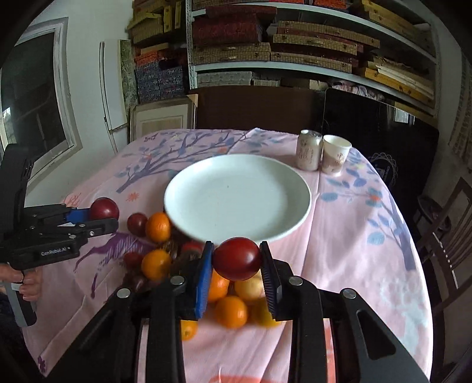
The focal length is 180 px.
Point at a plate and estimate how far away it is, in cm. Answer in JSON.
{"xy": [236, 200], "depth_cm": 33.5}
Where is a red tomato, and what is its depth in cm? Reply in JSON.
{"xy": [236, 258], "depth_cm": 10.6}
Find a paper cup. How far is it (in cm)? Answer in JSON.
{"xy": [336, 153], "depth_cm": 36.2}
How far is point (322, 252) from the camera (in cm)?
24.0
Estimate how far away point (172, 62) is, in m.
1.196
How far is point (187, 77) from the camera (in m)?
1.136
